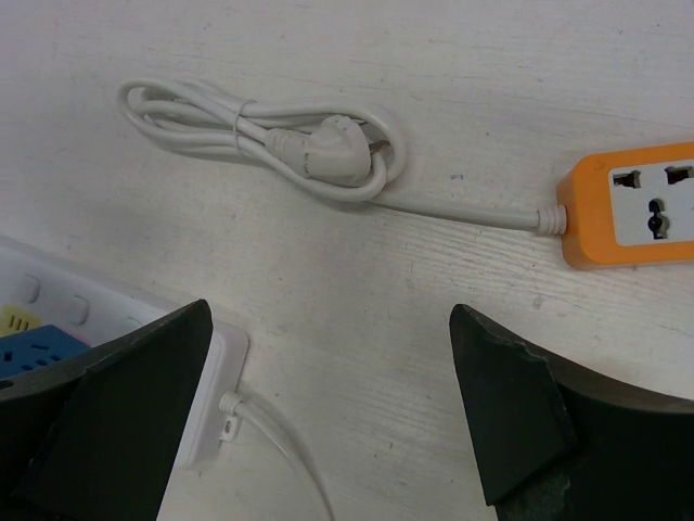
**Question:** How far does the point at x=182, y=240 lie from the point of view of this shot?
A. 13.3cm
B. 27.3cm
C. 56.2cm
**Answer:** B.

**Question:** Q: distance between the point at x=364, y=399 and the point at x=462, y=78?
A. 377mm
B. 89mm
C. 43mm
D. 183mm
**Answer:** D.

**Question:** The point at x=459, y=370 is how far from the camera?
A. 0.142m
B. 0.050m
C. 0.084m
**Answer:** A.

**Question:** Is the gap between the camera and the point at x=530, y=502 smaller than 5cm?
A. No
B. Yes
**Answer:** A.

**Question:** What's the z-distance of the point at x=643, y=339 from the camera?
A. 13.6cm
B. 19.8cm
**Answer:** B.

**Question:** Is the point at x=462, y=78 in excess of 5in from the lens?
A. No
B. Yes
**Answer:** B.

